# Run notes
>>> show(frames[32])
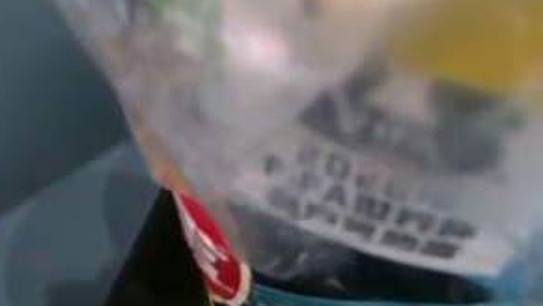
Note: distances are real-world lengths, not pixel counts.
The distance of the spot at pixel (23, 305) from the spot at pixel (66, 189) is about five centimetres.
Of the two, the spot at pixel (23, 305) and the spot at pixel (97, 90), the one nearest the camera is the spot at pixel (23, 305).
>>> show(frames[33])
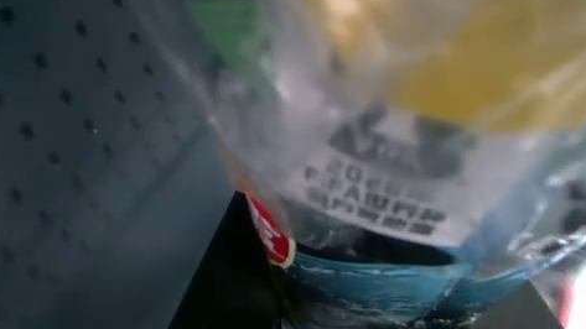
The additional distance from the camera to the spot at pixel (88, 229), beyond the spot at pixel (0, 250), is five centimetres.
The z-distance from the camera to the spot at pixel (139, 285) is twenty-six centimetres.
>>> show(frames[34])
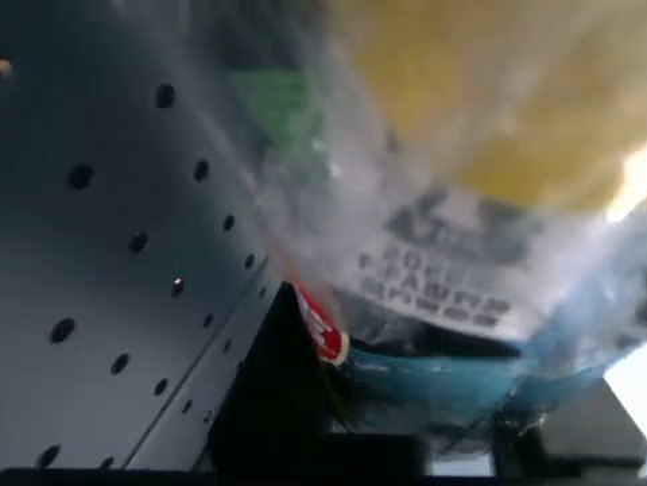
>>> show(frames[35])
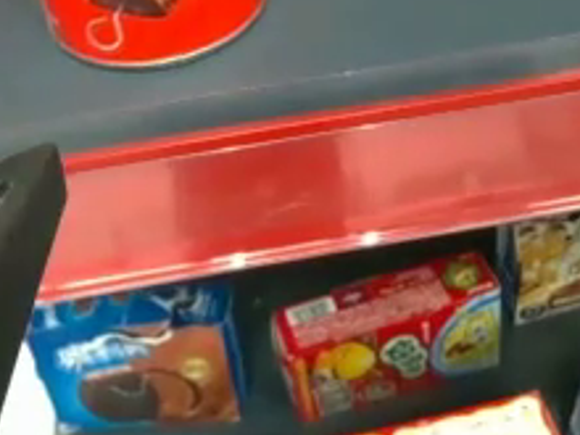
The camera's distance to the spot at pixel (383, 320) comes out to fifty-one centimetres.
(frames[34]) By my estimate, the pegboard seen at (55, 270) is nine centimetres from the camera.
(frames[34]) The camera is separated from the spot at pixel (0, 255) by eight centimetres.
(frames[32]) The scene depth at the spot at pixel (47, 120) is twenty-seven centimetres.
